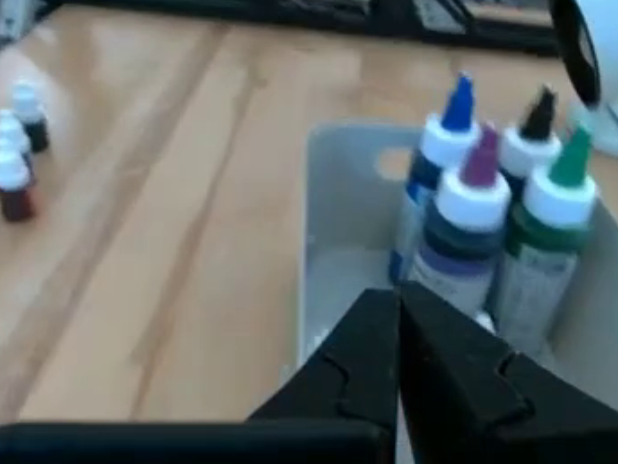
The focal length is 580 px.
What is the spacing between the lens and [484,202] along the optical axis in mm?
222

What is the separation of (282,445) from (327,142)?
265 mm

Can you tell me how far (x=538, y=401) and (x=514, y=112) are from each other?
498mm

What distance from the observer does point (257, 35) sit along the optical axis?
0.608 m

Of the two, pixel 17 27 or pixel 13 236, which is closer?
pixel 13 236

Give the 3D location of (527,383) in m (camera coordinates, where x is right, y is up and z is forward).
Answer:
(0.025, -0.017, 0.066)

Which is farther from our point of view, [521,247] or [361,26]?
[361,26]

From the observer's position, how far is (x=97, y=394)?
0.844ft

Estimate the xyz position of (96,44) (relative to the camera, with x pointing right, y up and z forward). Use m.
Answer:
(-0.202, 0.179, 0.555)

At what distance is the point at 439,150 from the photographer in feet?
0.854

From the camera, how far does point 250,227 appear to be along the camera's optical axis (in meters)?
0.356

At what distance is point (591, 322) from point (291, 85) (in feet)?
1.126

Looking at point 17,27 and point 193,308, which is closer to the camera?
point 193,308

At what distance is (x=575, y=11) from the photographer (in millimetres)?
447

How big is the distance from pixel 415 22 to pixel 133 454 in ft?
2.121

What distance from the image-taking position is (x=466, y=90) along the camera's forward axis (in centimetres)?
25.4

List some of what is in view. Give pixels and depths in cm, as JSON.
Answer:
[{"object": "grey tray", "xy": [336, 236], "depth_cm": 33.1}]

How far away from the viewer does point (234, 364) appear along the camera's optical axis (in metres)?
0.275
